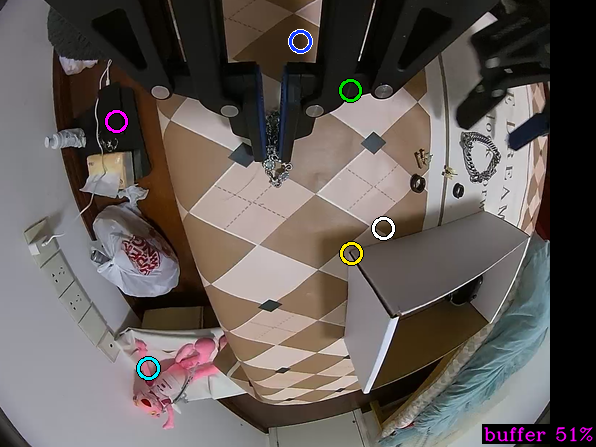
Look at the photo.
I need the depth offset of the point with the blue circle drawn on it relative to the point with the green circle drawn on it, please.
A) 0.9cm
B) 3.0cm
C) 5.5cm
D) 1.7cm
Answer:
B)
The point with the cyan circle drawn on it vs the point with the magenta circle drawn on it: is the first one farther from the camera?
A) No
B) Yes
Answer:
B)
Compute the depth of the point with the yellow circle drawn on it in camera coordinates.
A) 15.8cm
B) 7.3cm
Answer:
A)
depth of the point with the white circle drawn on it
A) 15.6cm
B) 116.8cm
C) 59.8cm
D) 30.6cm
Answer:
A)
